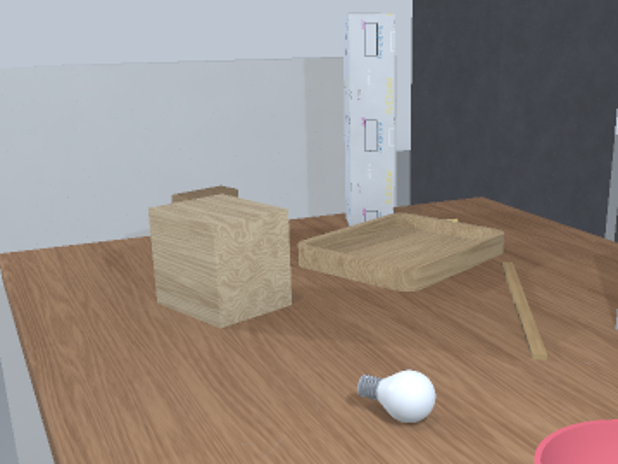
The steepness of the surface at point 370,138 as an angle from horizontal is 90°.
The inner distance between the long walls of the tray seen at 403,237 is 12.6 cm.
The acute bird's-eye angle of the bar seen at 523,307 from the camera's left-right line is 83°.
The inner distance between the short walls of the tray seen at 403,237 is 15.6 cm.
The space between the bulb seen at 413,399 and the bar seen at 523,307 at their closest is 11.3 cm.
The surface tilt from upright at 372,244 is 88°.
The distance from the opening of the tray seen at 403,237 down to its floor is 1.3 cm.
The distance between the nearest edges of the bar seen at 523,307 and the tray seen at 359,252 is 2.1 cm.
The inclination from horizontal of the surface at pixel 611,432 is 69°.
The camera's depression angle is 15°.
